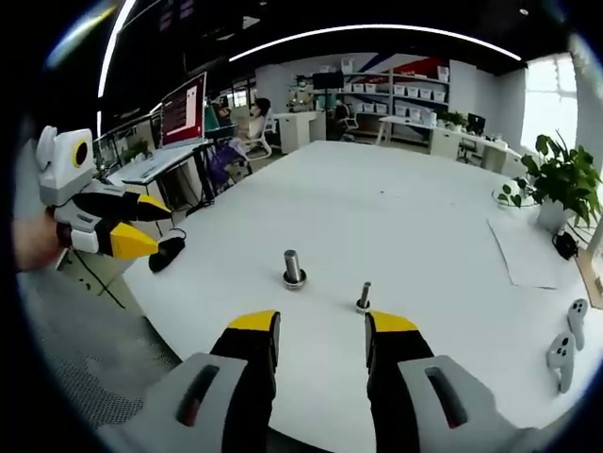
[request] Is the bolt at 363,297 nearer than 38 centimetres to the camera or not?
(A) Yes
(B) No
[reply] (A)
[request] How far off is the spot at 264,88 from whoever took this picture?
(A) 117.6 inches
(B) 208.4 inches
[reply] (B)
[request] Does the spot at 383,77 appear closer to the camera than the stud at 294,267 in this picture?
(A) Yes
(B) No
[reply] (B)
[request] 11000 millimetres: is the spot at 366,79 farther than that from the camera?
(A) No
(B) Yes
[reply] (A)
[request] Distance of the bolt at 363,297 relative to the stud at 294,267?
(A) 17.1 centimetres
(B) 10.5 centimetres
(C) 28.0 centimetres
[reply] (B)
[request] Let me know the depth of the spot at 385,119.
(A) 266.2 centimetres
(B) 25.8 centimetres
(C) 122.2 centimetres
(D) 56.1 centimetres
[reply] (A)
